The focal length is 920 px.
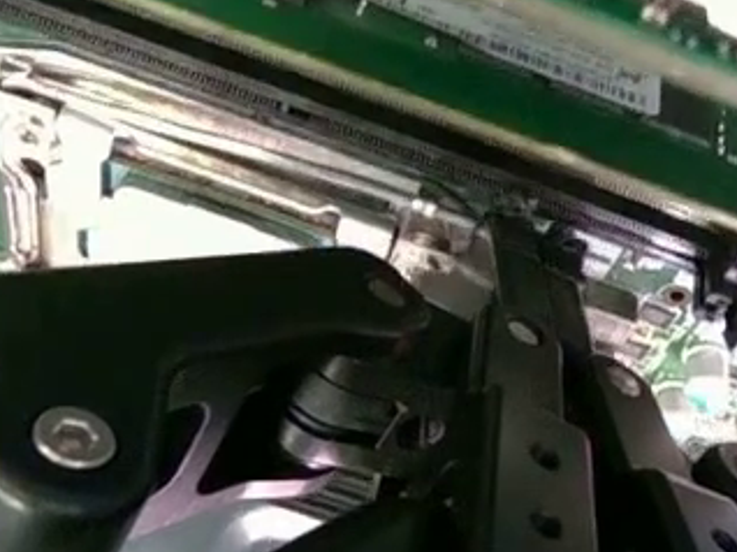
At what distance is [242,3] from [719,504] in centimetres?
7.5

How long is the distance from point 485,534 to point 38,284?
4.7cm

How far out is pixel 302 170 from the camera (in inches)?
6.05

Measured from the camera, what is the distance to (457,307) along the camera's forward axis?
130 mm

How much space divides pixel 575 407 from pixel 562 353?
0.034ft

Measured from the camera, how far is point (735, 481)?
0.11 meters

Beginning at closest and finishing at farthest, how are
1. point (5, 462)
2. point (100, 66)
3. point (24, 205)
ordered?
point (5, 462), point (100, 66), point (24, 205)

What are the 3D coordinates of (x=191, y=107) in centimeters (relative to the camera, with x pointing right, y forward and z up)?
(-2.8, 15.0, 2.6)

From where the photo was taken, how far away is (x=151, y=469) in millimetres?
75

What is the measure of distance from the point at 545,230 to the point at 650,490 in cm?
6.3

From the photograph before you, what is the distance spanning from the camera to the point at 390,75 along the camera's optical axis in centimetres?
10.2

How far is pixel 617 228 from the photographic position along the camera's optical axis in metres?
0.14

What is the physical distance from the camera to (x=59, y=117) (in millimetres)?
156

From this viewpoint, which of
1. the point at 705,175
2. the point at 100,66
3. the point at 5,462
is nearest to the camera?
the point at 5,462

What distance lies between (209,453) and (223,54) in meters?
0.07

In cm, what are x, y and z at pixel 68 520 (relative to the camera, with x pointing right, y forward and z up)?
(-2.2, 6.9, -1.8)

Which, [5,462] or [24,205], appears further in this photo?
[24,205]

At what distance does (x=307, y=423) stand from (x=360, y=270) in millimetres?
22

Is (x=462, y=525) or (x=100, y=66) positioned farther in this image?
(x=100, y=66)

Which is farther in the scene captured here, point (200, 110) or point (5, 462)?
point (200, 110)

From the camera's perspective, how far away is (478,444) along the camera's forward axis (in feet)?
0.29

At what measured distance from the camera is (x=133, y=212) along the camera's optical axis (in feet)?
0.55

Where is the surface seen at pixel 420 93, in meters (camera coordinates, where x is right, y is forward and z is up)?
(0.006, 0.102, 0.020)
